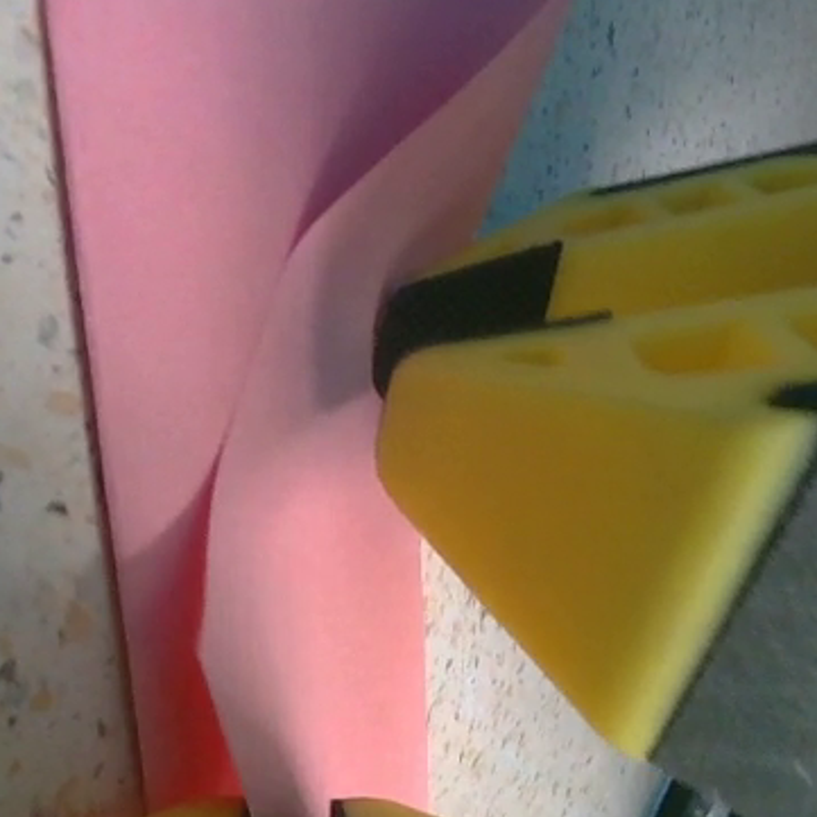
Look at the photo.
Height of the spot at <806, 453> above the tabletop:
5.1 centimeters
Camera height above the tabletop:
5.6 centimeters
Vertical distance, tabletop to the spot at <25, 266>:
0.0 centimeters
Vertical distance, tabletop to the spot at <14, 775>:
0.0 centimeters
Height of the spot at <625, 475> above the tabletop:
3.8 centimeters
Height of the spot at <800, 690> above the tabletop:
5.4 centimeters
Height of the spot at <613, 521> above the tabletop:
3.8 centimeters
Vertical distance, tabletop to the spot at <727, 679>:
4.8 centimeters
